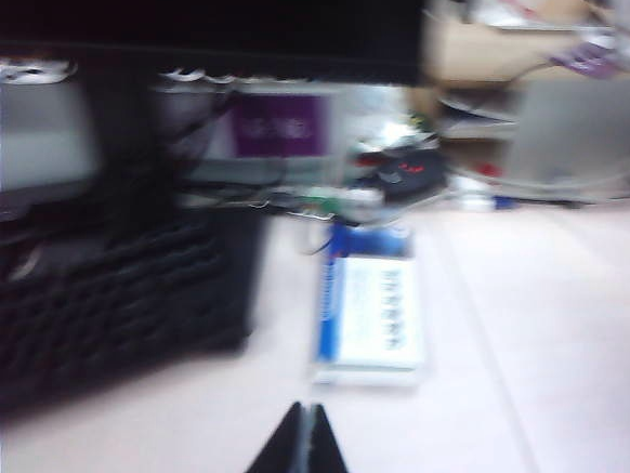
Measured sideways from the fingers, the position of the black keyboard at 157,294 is 173 millimeters left.
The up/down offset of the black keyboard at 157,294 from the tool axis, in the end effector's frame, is 201 millimeters down.
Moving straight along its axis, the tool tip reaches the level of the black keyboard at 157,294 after 289 millimeters.
